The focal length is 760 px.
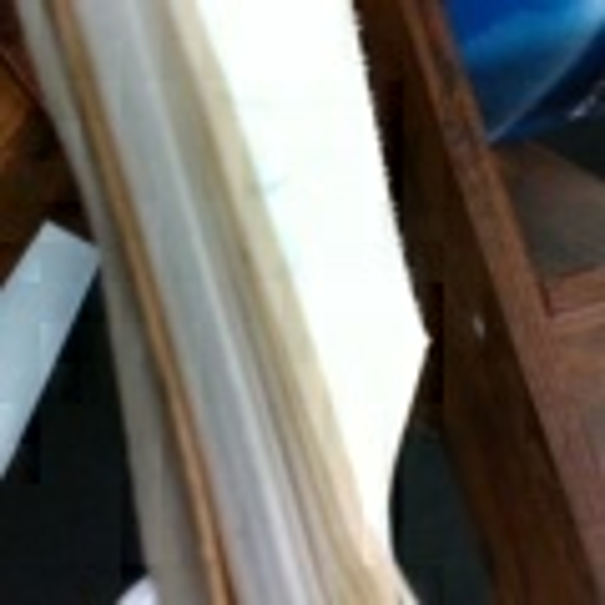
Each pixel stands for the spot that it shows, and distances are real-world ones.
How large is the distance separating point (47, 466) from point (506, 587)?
1.265 feet

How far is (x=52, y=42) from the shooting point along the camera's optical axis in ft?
0.195

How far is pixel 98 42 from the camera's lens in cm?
5.8

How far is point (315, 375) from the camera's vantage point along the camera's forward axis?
0.064 metres

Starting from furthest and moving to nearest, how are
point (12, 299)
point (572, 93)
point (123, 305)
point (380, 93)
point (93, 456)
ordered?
point (93, 456), point (12, 299), point (572, 93), point (380, 93), point (123, 305)

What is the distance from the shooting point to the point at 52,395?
581 mm

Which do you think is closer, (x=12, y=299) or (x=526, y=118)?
(x=526, y=118)

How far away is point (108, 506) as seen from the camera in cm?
58.0

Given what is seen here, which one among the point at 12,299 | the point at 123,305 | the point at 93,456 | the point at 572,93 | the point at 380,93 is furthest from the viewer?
the point at 93,456

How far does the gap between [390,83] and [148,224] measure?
22.0cm

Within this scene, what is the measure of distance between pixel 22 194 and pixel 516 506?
241 millimetres

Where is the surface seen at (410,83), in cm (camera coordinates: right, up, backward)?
(2.7, 7.7, -24.4)

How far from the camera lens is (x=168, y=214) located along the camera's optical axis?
0.060m

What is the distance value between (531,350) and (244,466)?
16.7 centimetres

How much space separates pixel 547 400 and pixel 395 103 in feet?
0.383

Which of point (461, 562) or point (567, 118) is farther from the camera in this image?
point (461, 562)

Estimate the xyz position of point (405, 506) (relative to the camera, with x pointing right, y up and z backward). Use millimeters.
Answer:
(67, -153, -650)

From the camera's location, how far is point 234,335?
0.062 m

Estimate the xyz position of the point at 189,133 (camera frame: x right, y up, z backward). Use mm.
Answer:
(-11, 15, -59)

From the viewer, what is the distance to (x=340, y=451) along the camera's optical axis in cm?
6.6

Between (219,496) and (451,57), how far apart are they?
0.197m

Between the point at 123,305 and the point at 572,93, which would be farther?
the point at 572,93

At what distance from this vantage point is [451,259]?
257 mm
